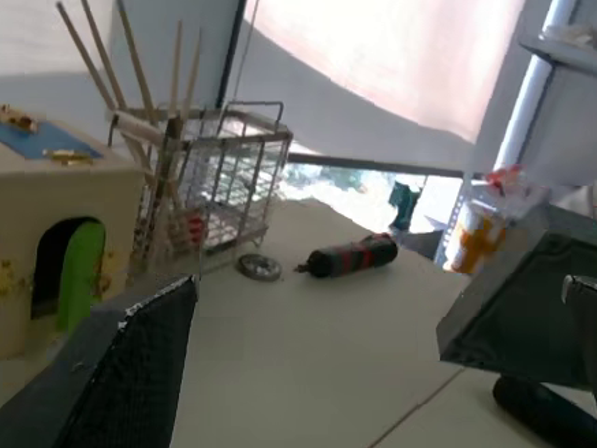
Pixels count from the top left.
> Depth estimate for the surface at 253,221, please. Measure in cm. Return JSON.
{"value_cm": 61.8}
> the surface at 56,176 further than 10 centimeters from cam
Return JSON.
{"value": true}
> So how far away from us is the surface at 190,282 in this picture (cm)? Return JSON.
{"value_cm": 10.2}
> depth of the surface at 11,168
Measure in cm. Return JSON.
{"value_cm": 33.4}
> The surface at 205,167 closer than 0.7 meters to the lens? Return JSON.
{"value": true}
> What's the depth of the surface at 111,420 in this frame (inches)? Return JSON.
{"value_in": 2.6}
